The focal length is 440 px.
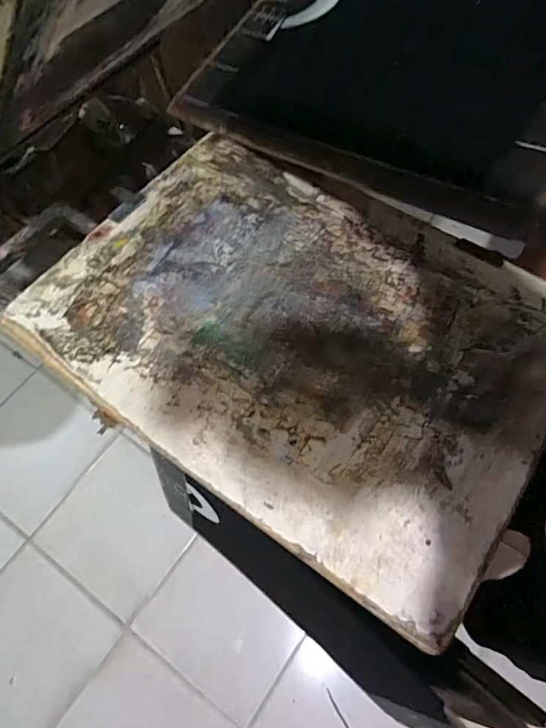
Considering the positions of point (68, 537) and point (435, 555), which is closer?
point (435, 555)

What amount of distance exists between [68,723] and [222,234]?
1.254m

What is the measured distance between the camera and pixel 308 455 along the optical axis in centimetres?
61.0

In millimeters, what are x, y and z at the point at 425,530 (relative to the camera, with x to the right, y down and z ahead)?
(199, 219, 564)

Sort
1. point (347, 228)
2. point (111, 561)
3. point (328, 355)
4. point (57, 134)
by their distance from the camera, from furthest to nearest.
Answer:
point (111, 561) > point (57, 134) > point (347, 228) > point (328, 355)

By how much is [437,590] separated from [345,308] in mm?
428

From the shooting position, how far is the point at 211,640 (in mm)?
1166

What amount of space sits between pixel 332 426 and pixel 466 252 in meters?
0.407

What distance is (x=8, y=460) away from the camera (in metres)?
1.380

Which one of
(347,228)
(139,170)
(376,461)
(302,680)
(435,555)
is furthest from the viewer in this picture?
(302,680)

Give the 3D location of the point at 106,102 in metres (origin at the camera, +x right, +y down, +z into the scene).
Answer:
(-0.329, -0.513, 0.894)

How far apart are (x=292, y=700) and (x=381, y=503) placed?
858mm

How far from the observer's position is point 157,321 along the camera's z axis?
0.711 meters

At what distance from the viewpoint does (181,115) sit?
0.945 m

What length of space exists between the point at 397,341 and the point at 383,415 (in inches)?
5.13

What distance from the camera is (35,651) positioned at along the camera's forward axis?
3.688 feet

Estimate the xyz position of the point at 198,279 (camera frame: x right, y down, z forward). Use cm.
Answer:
(-12.6, -13.9, 74.6)

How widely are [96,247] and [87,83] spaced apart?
0.802ft

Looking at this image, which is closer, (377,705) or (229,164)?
(229,164)

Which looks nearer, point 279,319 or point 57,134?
point 279,319

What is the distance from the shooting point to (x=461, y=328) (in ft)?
2.341

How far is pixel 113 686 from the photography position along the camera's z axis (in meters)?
1.115

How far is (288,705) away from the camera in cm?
108.7
